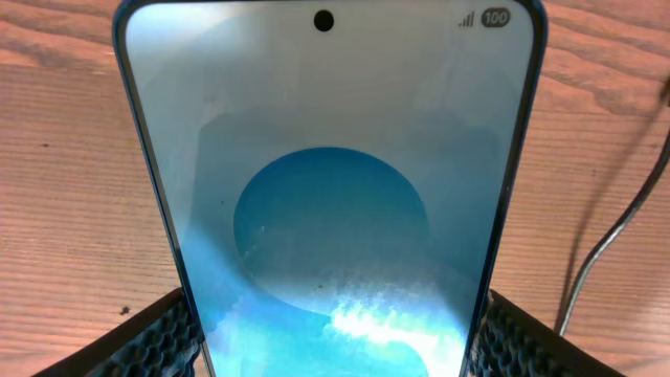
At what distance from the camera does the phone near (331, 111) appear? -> 0.065 m
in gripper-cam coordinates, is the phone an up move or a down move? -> up
